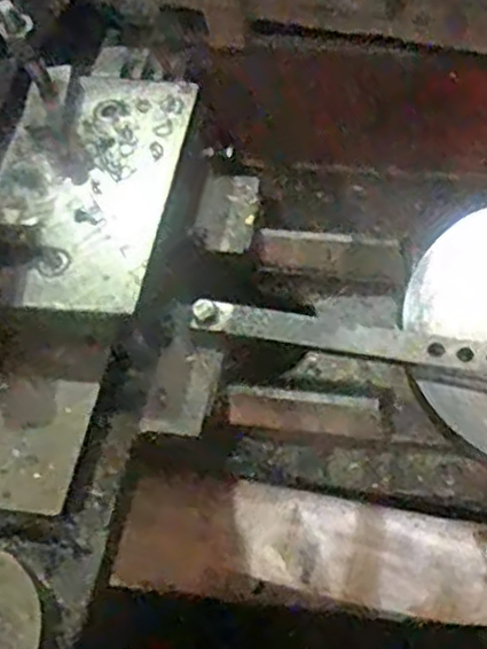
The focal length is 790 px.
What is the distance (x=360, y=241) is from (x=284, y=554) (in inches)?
8.92

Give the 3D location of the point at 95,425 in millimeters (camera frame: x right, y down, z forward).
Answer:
(-84, 58, 474)

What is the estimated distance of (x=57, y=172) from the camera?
52.1 cm

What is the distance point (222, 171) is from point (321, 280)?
0.109 metres

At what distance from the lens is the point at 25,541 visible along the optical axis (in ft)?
1.499

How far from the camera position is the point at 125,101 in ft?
1.768

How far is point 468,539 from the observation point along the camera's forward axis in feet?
1.736

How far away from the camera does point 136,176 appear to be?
511mm

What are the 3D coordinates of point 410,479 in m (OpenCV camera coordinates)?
(0.126, 0.117, 0.584)

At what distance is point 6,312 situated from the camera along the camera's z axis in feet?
1.570

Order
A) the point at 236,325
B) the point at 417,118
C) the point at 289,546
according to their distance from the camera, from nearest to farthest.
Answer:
the point at 236,325 → the point at 289,546 → the point at 417,118

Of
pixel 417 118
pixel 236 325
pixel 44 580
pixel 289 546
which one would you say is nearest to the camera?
pixel 44 580

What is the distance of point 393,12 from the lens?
1.798 ft

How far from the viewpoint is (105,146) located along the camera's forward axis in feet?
1.722

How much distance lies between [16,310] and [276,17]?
28.2 centimetres

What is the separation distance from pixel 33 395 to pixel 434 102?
39.0 centimetres

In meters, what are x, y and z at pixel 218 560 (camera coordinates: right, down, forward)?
(-0.017, 0.168, 0.578)

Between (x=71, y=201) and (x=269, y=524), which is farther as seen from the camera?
(x=269, y=524)

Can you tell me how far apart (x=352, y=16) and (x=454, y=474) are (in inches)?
13.52

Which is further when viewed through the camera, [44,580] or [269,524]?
[269,524]

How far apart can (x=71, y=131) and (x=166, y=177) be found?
0.255 feet

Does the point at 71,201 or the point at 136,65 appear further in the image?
the point at 136,65

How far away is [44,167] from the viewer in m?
0.523
